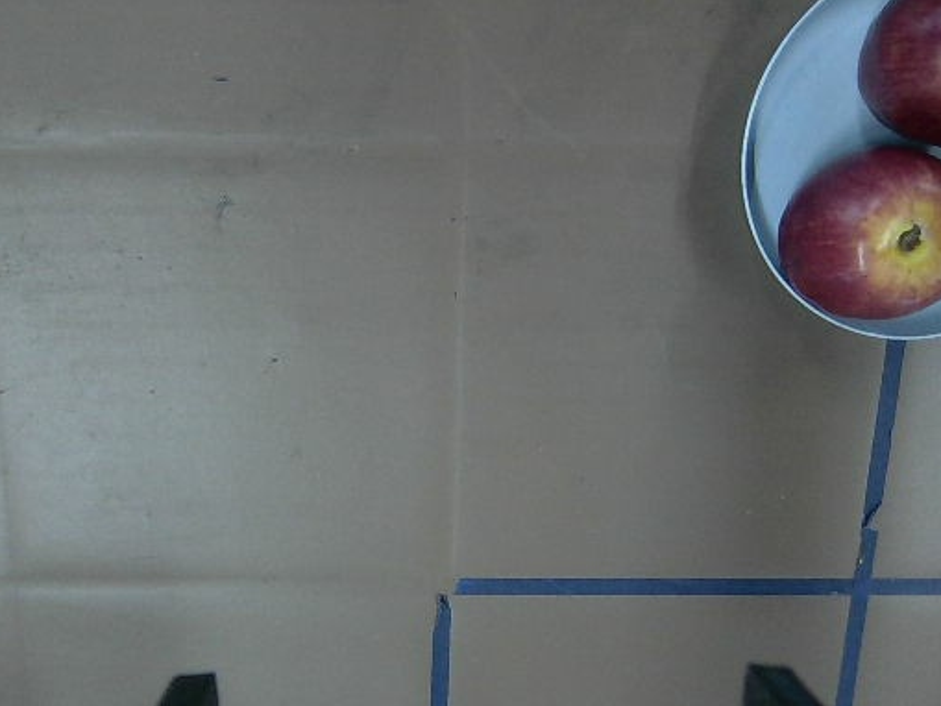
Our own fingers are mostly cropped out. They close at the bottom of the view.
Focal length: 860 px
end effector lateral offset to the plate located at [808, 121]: Right 18.1 cm
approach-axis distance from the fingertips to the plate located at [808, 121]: 28.2 cm
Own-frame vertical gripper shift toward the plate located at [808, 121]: Up
